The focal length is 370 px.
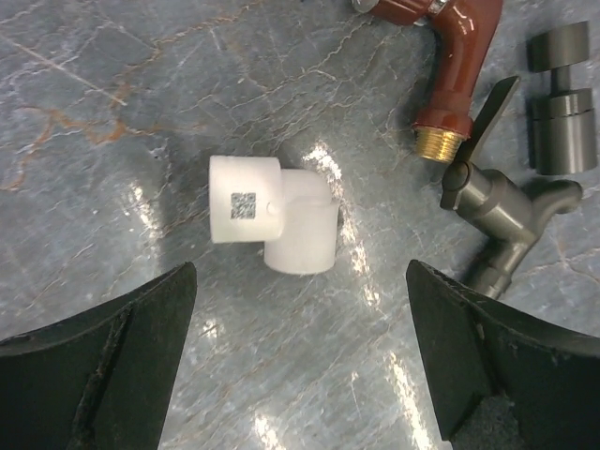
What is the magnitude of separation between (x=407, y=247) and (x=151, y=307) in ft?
0.463

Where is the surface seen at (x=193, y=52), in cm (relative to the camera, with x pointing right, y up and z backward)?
(-5.0, 7.7, -16.2)

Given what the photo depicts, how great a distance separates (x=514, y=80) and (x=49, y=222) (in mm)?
229

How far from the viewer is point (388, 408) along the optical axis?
228 mm

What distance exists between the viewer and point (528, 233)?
0.638 feet

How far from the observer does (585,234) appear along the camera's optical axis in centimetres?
22.7

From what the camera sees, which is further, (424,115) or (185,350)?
(185,350)

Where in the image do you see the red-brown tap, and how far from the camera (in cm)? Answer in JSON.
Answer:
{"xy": [452, 56], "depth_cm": 16.6}

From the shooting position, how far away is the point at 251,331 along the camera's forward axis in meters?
0.198

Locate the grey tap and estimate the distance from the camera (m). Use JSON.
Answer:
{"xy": [502, 211], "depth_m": 0.181}

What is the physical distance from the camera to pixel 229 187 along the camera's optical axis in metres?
0.146

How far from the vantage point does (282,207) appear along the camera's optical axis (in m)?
0.154

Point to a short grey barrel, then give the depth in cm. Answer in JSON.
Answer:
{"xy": [560, 89], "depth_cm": 18.4}

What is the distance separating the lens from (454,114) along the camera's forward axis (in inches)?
6.57

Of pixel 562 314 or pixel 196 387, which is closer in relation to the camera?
pixel 196 387

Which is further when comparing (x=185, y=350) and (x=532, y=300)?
(x=532, y=300)

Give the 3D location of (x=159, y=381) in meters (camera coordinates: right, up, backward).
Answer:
(-0.046, -0.049, -0.114)

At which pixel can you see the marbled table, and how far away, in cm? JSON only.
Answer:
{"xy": [112, 112], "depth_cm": 16.1}

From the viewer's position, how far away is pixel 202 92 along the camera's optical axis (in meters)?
0.166

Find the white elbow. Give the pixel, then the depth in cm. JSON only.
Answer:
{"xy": [272, 214], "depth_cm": 15.2}

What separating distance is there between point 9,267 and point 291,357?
5.69 inches

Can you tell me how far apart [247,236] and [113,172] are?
70 millimetres
